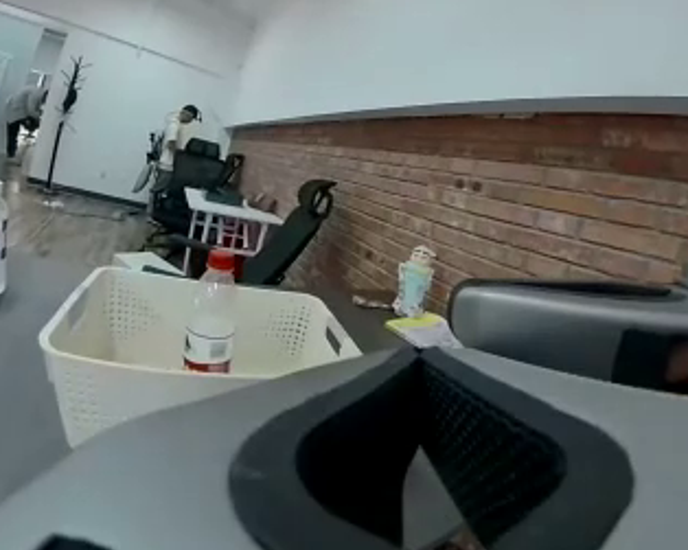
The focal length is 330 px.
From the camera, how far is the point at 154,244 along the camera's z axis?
10.481 ft

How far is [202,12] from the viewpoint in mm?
3718

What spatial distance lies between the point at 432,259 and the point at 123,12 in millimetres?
5256

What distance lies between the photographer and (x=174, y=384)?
334 millimetres

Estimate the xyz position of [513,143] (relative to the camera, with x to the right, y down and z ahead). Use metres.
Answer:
(0.486, -0.366, 0.815)

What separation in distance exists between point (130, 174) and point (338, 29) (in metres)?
3.966

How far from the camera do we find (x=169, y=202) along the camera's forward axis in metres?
2.891

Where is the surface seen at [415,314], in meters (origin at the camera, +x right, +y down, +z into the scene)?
(0.211, 0.124, 1.009)

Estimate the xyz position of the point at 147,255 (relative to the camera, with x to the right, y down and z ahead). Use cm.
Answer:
(-141.3, -8.7, 232.7)

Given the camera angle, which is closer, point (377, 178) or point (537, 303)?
point (537, 303)

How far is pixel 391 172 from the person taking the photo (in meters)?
1.310

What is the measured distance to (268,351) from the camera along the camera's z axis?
610mm

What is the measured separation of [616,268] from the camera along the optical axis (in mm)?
595

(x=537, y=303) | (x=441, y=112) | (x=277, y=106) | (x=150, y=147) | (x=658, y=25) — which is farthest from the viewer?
(x=150, y=147)

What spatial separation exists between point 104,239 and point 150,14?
10.416 feet

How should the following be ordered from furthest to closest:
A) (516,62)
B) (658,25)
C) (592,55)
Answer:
(516,62) → (592,55) → (658,25)

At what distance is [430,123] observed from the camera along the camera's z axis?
1.111 meters

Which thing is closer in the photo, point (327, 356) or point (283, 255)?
point (327, 356)

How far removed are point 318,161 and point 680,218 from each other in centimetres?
176.5

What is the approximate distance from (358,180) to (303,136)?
88.4 cm

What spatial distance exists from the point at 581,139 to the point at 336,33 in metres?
1.597

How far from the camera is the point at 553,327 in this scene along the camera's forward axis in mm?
95

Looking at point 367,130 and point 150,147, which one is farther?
point 150,147
